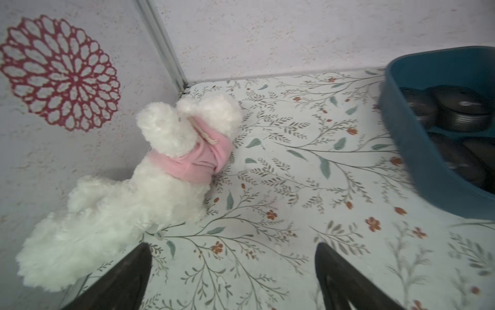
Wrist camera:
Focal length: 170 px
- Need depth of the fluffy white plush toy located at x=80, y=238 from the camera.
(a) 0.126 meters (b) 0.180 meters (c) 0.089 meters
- (b) 0.180 meters
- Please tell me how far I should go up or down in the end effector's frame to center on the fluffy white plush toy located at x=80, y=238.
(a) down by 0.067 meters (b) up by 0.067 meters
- (a) down by 0.067 meters
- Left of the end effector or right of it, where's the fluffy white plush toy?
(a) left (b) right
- (a) left
